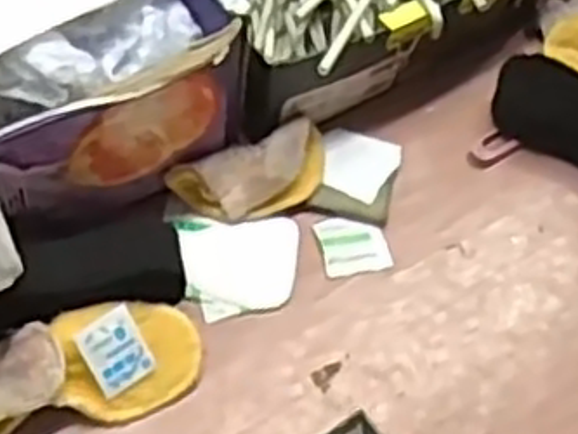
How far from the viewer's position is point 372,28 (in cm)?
69.9

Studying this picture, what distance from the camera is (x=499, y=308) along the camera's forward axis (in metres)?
0.714

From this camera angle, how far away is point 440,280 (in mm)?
724

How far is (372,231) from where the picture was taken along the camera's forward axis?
0.735m

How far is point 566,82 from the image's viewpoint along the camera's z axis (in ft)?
2.567

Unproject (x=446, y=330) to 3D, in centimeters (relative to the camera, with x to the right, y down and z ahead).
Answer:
(10.0, 7.1, 70.4)

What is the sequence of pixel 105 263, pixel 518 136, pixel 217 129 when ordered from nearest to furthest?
pixel 105 263, pixel 217 129, pixel 518 136

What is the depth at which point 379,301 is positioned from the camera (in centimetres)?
71.5

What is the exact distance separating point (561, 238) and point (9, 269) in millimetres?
367

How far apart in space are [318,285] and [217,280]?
6.5cm

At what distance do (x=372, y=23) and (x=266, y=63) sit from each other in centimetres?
7.3

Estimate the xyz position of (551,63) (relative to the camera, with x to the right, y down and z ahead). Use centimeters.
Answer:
(18.9, -11.0, 78.6)

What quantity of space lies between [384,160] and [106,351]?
0.234 meters

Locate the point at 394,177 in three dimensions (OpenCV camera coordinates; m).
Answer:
(0.073, -0.027, 0.758)

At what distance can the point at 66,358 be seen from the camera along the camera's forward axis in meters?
0.640

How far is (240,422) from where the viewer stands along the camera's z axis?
2.168ft

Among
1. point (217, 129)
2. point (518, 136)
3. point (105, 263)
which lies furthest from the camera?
point (518, 136)

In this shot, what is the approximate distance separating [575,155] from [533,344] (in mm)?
155

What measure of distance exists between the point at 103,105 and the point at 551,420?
326 mm

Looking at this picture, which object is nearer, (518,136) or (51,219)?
(51,219)

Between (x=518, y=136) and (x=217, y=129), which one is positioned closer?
(x=217, y=129)

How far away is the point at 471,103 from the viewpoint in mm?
791
